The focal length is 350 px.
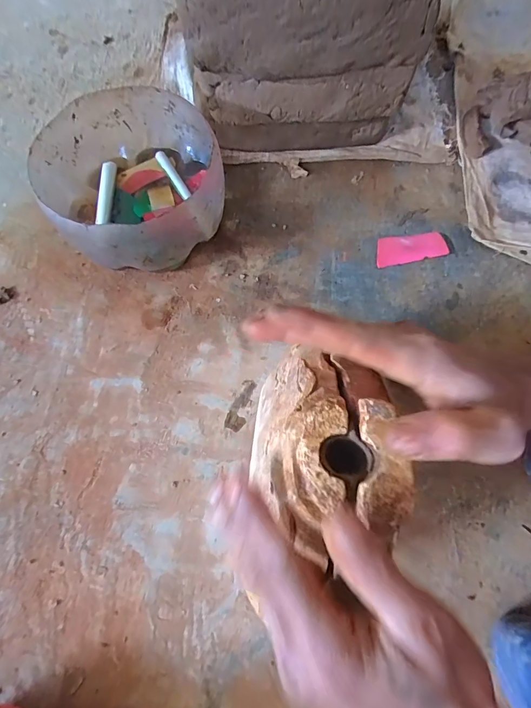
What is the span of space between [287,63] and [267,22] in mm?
49

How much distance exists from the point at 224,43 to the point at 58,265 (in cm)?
37.7

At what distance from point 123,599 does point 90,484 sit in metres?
0.133

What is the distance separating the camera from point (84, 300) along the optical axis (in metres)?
0.517

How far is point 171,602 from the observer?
39.1cm

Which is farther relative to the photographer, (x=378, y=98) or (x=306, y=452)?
(x=378, y=98)

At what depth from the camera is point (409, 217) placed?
56.0cm

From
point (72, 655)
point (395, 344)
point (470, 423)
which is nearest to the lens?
point (470, 423)

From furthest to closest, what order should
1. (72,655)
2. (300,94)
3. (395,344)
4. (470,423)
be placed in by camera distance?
(300,94)
(72,655)
(395,344)
(470,423)

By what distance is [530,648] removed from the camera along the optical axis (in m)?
0.335

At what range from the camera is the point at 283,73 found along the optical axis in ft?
1.489

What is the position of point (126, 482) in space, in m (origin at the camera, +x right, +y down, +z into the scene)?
(-0.171, 0.159, 0.435)

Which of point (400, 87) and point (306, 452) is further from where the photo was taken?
point (400, 87)

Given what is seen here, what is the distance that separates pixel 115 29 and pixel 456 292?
86.7 centimetres

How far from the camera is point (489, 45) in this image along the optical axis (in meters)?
0.672

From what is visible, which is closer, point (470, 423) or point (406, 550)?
point (470, 423)

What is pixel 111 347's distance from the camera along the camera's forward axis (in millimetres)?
492

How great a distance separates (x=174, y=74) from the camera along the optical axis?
0.659m

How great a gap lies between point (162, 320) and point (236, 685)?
434mm

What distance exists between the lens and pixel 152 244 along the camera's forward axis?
1.430 feet

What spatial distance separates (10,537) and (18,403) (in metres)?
0.160

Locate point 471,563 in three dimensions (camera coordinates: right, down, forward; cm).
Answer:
(23.4, 23.9, 40.0)

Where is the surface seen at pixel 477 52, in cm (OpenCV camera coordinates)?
(39.6, -56.3, 65.7)
